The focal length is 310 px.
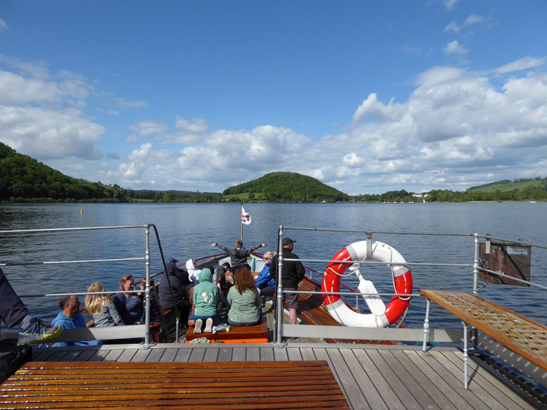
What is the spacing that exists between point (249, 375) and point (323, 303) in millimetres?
3638

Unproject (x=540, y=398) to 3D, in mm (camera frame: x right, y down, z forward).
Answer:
(2503, 1811, 2883)

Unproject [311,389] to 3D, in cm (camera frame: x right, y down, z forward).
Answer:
(31, 152, 254)

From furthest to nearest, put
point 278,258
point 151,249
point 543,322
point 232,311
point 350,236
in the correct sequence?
point 350,236 > point 151,249 > point 543,322 > point 232,311 > point 278,258

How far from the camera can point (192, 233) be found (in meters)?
36.5

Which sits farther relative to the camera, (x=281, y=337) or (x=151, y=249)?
(x=151, y=249)

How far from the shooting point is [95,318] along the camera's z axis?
417 cm

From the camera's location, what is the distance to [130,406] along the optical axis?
89.2 inches

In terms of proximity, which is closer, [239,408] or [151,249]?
[239,408]

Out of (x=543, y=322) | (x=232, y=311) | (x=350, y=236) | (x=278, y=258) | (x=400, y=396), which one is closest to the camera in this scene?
(x=400, y=396)

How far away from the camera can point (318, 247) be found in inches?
1027

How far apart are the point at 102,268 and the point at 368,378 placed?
18559mm

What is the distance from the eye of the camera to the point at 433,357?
353 cm

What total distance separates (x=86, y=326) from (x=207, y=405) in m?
3.25

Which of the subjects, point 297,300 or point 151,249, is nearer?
point 297,300

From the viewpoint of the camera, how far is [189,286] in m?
6.68

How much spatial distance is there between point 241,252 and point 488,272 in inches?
211

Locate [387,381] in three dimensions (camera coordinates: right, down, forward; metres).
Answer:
(1.11, 1.73, 3.00)

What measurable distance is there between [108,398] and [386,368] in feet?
8.58

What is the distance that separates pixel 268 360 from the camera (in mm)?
3307

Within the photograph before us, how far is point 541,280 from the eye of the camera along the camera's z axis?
15.5 meters

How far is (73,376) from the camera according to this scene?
2.58 m

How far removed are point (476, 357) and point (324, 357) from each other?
1812mm
